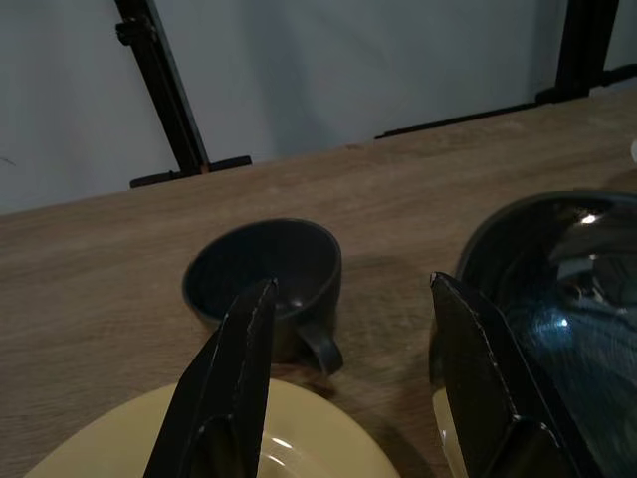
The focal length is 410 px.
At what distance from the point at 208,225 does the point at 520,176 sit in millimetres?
308

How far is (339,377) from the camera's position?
9.02 inches

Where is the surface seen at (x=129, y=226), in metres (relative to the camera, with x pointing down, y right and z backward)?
(-0.011, -0.199, -0.418)

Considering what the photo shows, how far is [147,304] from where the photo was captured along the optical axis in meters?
0.31

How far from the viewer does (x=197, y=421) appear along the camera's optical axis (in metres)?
0.06

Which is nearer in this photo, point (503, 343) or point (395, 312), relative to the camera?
point (503, 343)

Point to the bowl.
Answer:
(557, 270)

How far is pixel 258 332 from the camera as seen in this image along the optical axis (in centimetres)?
8.4

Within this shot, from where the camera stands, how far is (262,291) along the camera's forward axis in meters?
0.10

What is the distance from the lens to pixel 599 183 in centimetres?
35.4

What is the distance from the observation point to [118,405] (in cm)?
23.6

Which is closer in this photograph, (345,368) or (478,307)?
(478,307)

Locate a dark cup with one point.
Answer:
(264, 279)

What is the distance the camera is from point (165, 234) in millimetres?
394

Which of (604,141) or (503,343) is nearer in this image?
(503,343)

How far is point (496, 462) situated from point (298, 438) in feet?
0.46

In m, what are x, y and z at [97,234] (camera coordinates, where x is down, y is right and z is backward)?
(-0.002, -0.231, -0.413)

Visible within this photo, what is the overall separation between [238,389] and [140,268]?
1.044ft

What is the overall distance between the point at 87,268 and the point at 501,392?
1.259 feet
